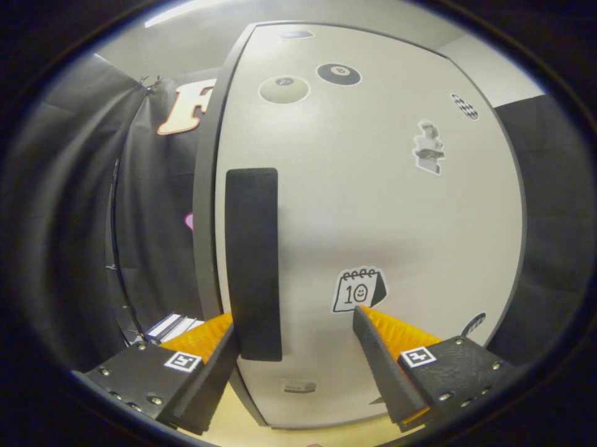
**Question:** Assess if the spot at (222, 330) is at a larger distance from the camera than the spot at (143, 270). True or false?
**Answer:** False.

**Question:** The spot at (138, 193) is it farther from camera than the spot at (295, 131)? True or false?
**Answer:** True.

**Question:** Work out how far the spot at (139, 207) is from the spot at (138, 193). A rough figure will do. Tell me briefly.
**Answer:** Looks like 6 centimetres.

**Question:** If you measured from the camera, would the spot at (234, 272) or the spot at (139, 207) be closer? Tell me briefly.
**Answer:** The spot at (234, 272), I think.

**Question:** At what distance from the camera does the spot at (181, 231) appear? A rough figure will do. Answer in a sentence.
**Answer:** I'd estimate 59 centimetres.

